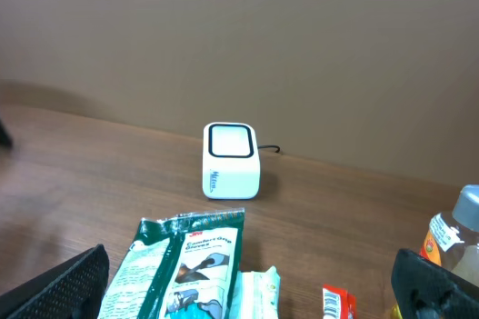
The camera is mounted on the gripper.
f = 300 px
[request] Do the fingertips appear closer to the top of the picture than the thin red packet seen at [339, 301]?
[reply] Yes.
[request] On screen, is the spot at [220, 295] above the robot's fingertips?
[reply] No.
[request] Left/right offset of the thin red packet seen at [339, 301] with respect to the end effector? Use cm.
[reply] 7.8 centimeters right to line up with the thin red packet seen at [339, 301].
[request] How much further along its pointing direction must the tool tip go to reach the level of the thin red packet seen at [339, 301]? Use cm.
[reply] That'd be 11.0 centimeters.
